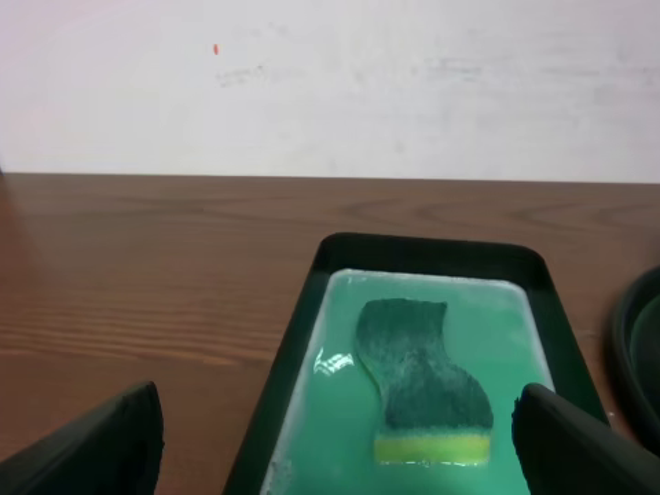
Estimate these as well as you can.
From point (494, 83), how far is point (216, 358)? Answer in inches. 17.1 in
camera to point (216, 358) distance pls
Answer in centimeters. 33.3 cm
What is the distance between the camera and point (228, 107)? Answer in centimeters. 56.0 cm
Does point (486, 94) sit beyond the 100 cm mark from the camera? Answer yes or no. No
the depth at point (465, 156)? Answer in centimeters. 56.8 cm
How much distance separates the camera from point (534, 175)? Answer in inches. 22.6 in
